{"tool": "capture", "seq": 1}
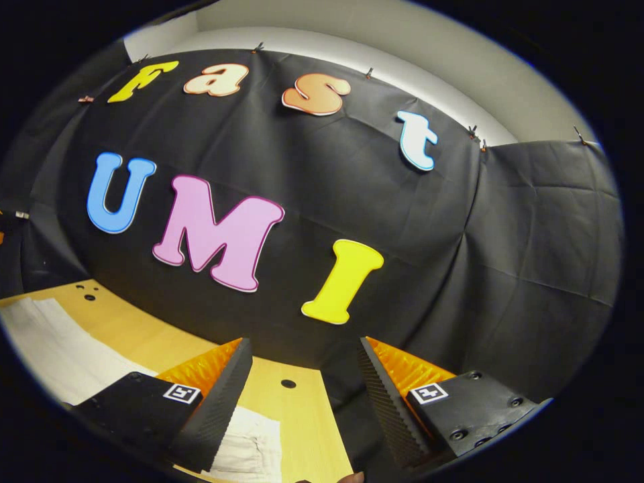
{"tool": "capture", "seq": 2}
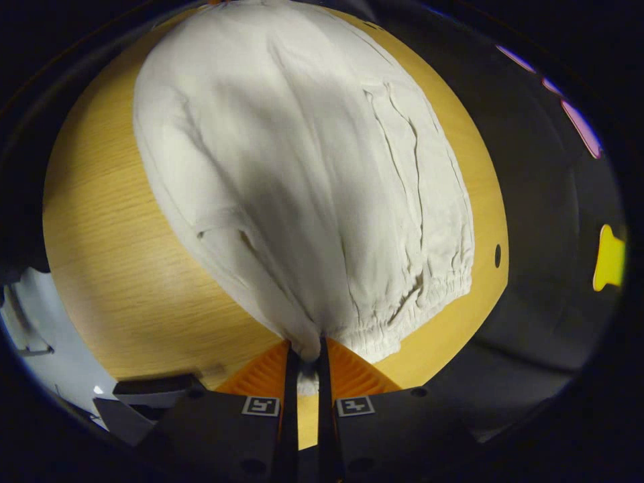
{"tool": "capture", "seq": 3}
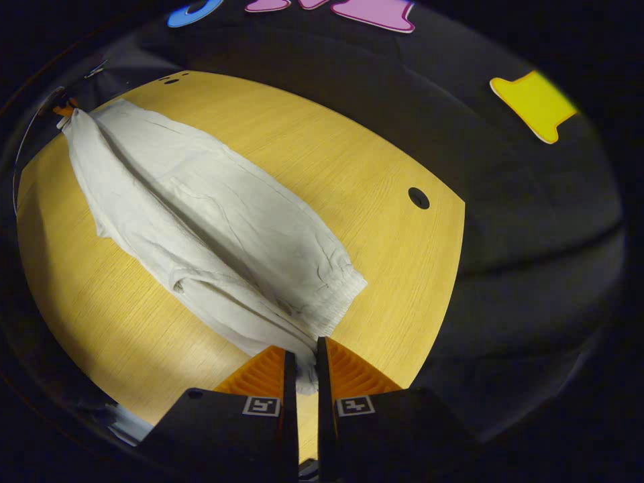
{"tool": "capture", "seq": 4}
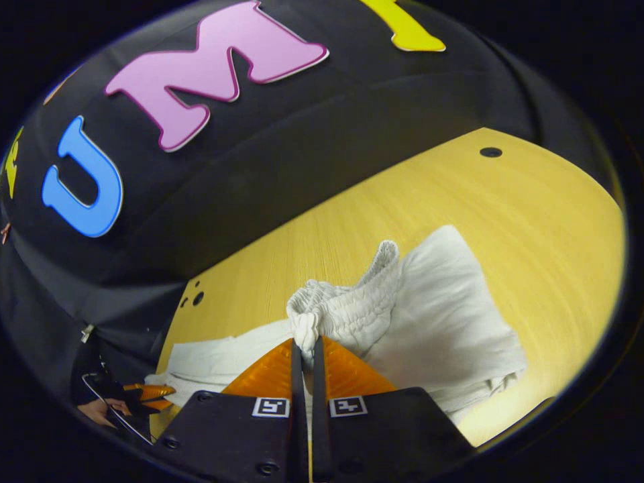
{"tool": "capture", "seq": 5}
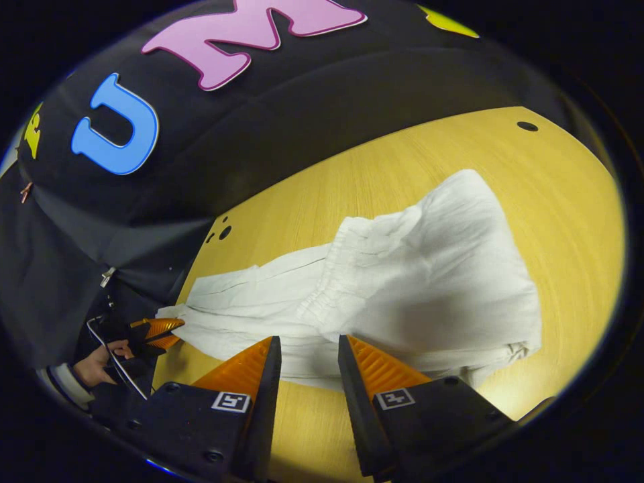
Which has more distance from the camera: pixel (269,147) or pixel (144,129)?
Pixel (269,147).
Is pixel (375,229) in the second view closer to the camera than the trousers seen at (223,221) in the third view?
Yes.
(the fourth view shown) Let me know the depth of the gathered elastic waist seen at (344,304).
155 millimeters.
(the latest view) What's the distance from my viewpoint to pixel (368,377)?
90 millimeters.
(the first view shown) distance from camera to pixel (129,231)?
449 millimeters.
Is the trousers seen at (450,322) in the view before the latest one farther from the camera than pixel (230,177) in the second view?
Yes.
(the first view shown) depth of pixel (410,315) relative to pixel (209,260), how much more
189 millimeters.
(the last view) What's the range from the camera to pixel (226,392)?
69 millimeters.
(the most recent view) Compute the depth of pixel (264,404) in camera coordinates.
65 millimeters.
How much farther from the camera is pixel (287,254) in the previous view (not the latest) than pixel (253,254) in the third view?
210 millimeters.
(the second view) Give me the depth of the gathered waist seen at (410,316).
180 millimeters.
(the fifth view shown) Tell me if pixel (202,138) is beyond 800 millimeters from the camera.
No.
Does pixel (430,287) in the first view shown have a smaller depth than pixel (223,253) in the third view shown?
No.
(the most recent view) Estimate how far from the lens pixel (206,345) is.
288 millimeters.
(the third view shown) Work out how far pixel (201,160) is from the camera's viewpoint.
221 millimeters.
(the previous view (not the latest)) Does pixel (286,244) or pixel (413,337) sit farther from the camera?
Pixel (286,244).
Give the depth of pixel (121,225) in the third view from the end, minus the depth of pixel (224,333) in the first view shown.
-458 millimeters.
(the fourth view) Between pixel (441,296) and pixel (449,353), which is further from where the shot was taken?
Pixel (441,296).
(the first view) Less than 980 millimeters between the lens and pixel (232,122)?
Yes.
